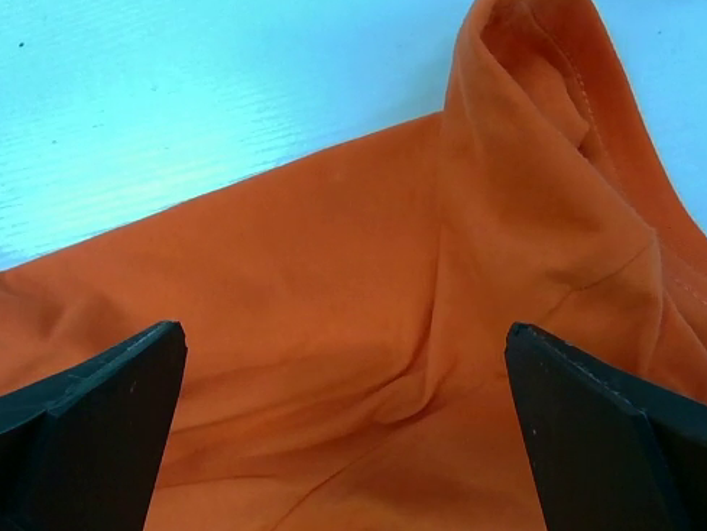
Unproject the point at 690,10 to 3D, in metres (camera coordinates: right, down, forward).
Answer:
(0.133, -0.100, 0.223)

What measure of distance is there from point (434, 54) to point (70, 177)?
0.159 m

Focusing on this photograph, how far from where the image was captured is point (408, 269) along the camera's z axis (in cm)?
21.7

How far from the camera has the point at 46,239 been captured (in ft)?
0.769

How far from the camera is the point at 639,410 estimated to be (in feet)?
0.282

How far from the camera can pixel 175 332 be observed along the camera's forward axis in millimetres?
143

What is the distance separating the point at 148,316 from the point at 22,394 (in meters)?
0.130

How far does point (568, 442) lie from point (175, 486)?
0.159m

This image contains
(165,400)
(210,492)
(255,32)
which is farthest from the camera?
(255,32)

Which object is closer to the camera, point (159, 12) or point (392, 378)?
point (392, 378)

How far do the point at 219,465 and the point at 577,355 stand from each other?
0.149 metres

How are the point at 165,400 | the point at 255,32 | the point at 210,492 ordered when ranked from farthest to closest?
the point at 255,32 → the point at 210,492 → the point at 165,400

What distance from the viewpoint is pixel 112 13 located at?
0.769 ft

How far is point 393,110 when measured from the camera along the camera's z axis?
22.8cm

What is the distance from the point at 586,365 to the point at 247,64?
182 mm

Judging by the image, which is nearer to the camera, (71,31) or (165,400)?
(165,400)

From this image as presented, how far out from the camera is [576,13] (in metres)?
0.211

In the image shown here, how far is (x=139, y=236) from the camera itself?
0.227 metres

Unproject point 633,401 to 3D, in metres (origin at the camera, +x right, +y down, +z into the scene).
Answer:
(0.044, 0.021, 0.089)

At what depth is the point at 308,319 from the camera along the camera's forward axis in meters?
0.216

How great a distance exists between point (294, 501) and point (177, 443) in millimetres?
49

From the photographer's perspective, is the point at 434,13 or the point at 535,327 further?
the point at 434,13

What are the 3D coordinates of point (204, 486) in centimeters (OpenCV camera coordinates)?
(-5.5, 8.2, 21.1)
